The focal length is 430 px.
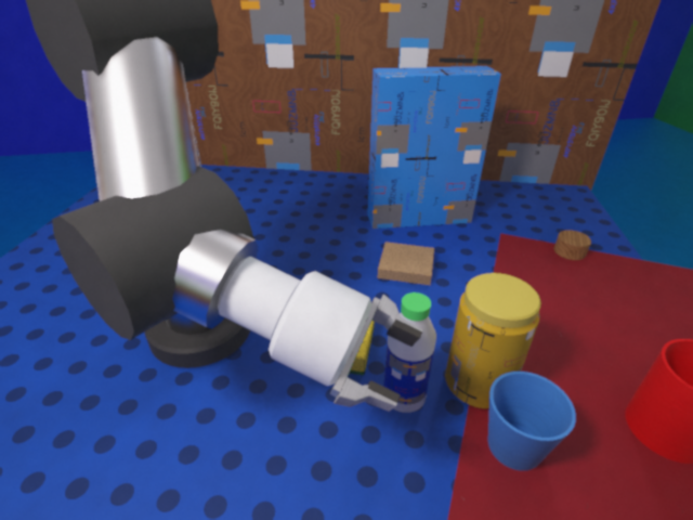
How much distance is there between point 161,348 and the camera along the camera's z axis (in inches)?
21.69

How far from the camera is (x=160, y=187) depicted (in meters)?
0.34

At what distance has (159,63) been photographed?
359 millimetres

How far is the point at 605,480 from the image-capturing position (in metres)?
0.45

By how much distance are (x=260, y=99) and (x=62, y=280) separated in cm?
56.0

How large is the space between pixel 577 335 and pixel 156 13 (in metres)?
0.64

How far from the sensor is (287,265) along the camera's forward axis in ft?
2.47

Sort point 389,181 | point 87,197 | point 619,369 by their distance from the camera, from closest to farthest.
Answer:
point 619,369 → point 389,181 → point 87,197

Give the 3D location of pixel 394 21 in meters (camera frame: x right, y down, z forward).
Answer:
(0.097, -0.481, 0.870)

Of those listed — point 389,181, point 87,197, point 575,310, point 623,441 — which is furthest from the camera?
point 87,197

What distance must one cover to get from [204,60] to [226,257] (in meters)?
0.21

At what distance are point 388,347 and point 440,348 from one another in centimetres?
14.6

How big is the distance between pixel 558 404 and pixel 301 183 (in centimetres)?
73.5

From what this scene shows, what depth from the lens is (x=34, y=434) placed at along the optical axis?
1.598 feet

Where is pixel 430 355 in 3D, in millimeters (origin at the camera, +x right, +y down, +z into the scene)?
(91, 104, 468)

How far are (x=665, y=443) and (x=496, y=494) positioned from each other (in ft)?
0.64

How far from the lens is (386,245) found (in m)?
0.77

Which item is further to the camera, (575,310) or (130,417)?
(575,310)

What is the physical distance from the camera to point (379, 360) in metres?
0.58

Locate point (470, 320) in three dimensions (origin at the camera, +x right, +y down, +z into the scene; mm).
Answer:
(131, 64, 458)

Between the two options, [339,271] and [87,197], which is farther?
[87,197]

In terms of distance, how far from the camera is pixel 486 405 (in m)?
0.51
